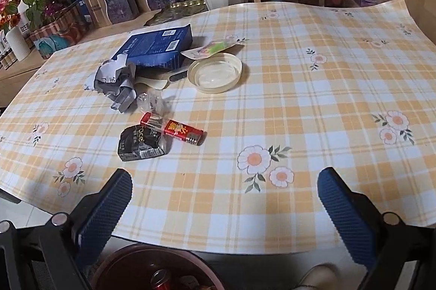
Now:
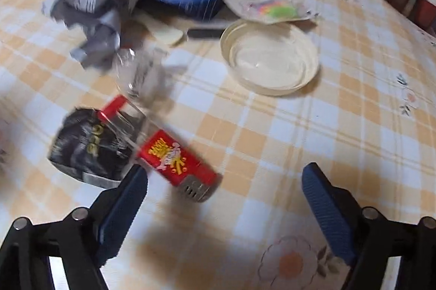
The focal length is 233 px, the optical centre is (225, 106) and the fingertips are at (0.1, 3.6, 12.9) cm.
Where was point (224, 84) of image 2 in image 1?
[196, 96]
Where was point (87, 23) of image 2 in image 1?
[113, 89]
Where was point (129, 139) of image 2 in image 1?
[157, 127]
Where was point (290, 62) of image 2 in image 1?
[228, 72]
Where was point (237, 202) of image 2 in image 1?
[217, 140]
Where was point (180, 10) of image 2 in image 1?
[161, 68]
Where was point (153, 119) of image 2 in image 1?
[166, 119]
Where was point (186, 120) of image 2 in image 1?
[182, 117]
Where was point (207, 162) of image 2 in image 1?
[198, 129]
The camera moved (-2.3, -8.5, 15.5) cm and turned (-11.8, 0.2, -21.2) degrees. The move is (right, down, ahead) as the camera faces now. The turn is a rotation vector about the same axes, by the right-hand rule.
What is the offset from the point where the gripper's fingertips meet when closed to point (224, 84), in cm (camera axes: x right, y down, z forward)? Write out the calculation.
Same point in image 1: (196, 96)
Lens distortion: small
Without the rotation = (196, 96) rotated by (11.8, -0.2, 21.2) degrees = (209, 37)
Disparity in y = 37 − 84 = -47 px
Pixels from centre = 37 − 106 = -69 px
Depth = (focal length × move down − pixels from centre × move ahead) ÷ disparity = (233 × (-8.5) − (-69) × 15.5) ÷ (-47) = (-1980.5 − (-1069.5)) ÷ (-47) = -911 ÷ (-47) = 19.4 cm
Right of the camera = (x − centre x) × depth ÷ focal length = (224 − 225) × 19.4 ÷ 233 = -0.1 cm
Down from the camera = (y − centre y) × depth ÷ focal length = (84 − 106) × 19.4 ÷ 233 = -1.8 cm
Offset = (right, down, depth) − fingertips = (-0.1, -1.8, 19.4) − (0.1, 3.6, 12.9) = (-0.2, -5.4, 6.5) cm
Would the fingertips close on that exact spot? no
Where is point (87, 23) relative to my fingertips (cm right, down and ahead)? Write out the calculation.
Same point in image 1: (113, 89)
Lens distortion: too large to triangulate
Depth ≈ 17.4 cm
Right of the camera ≈ -12.6 cm
Down from the camera ≈ -7.7 cm
Offset = (right, down, depth) − fingertips = (-12.6, -7.7, 17.4) − (0.1, 3.6, 12.9) = (-12.7, -11.3, 4.5) cm
Would the fingertips close on that exact spot? no
